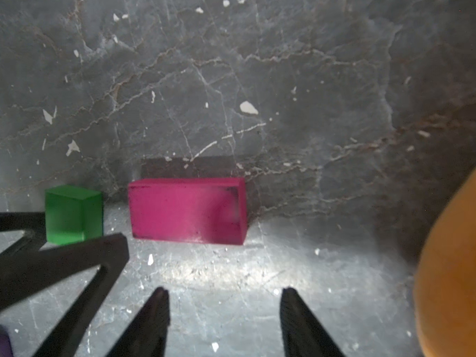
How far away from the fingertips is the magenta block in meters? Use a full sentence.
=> The gap from the gripper tips to the magenta block is around 0.041 m.
